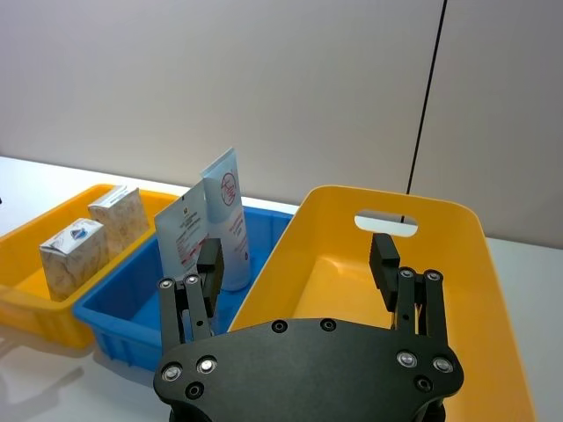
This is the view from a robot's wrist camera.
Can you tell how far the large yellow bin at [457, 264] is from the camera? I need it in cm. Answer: 36.7 centimeters
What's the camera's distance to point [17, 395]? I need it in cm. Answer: 33.7 centimeters
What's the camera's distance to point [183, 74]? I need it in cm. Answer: 57.8 centimeters
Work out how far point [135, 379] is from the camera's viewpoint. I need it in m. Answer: 0.353 meters
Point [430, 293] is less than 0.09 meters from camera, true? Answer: Nope
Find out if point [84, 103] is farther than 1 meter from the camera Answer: Nope
